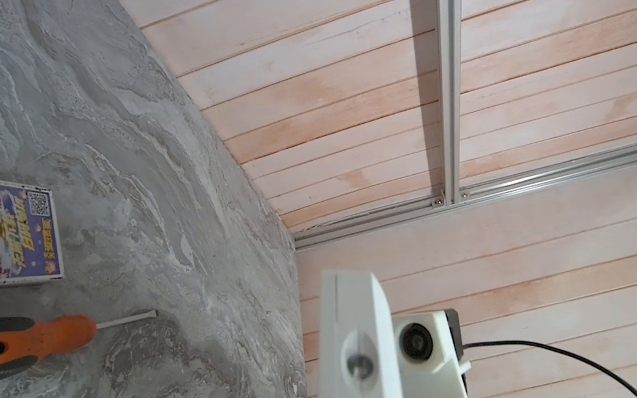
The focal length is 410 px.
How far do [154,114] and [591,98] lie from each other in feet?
2.463

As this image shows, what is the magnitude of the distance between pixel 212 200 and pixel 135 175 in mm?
159

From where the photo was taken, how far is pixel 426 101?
71.5cm

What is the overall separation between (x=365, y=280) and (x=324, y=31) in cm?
54.9

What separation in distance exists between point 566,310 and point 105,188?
0.815 m

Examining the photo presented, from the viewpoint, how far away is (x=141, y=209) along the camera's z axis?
0.427 m

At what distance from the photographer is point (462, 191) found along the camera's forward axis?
35.67 inches

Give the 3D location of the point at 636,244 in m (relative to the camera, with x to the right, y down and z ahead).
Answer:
(0.662, 0.088, 0.784)

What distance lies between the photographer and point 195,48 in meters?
0.583

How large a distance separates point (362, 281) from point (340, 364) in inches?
0.77

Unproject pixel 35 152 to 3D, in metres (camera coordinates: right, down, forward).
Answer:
(-0.202, -0.031, 0.322)

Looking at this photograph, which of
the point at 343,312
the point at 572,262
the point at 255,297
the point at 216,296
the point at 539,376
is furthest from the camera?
the point at 572,262

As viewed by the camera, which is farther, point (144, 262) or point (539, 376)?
point (539, 376)

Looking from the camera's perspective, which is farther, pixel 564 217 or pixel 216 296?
pixel 564 217

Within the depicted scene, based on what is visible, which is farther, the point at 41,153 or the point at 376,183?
the point at 376,183

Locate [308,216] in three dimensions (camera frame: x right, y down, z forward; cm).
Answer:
(-1.9, 4.0, 94.8)

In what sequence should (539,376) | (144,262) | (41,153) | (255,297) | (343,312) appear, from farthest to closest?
(539,376) → (255,297) → (144,262) → (41,153) → (343,312)

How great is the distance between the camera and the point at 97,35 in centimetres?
43.0

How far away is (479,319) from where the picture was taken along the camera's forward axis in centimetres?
81.2

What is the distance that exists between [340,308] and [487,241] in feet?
2.876

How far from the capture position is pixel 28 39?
344mm

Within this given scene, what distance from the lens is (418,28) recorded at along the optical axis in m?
0.601

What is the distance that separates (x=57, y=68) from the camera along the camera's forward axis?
36.6 centimetres
